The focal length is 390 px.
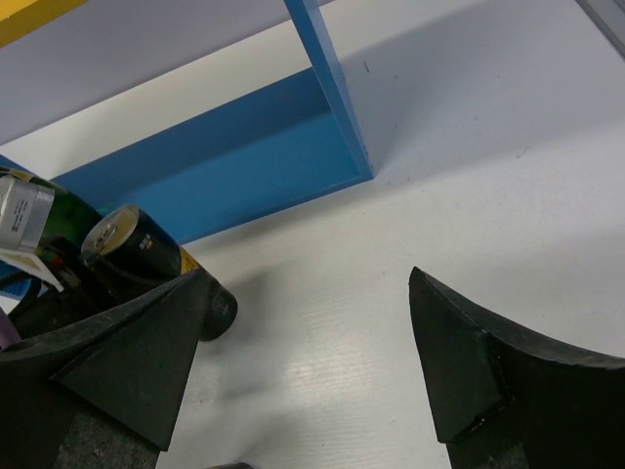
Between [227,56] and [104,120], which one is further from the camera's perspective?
[104,120]

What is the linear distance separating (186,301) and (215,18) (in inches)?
22.65

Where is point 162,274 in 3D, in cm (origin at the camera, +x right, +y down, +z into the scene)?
(-12.9, 3.4, 31.3)

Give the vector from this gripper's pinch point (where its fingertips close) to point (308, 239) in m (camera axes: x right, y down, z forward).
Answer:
(-0.008, -0.011, 0.262)

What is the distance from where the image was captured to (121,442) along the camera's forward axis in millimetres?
87

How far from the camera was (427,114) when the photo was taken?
0.428 m

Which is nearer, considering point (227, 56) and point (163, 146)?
point (163, 146)

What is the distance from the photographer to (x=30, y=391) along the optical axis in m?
0.061

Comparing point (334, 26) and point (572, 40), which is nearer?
point (572, 40)

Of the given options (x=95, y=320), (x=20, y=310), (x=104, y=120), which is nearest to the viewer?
(x=95, y=320)

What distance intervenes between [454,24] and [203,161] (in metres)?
0.361

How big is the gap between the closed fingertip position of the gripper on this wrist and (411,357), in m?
0.216

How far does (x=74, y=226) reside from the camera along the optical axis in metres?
0.477

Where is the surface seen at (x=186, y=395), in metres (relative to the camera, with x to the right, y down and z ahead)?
(-0.135, 0.163, 0.383)

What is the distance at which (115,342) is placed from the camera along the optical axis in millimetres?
85

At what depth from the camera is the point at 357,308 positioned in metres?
0.362

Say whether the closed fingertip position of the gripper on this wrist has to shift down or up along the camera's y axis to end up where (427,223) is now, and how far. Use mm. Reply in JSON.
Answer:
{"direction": "up", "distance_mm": 27}

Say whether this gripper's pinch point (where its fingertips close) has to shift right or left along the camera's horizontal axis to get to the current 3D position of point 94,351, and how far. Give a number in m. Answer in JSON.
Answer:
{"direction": "left", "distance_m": 0.041}

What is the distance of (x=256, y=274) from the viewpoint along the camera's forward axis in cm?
41.5

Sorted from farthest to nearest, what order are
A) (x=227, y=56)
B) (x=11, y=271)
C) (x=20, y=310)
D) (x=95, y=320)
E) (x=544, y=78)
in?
(x=227, y=56), (x=11, y=271), (x=544, y=78), (x=20, y=310), (x=95, y=320)

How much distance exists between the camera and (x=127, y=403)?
90 millimetres

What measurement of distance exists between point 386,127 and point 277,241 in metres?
0.180

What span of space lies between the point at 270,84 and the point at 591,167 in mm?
388

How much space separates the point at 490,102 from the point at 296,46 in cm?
29.1

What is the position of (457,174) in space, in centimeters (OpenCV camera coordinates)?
(13.8, -5.8, 38.6)

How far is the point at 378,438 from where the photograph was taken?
31.0 cm

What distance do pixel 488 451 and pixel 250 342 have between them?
328 mm
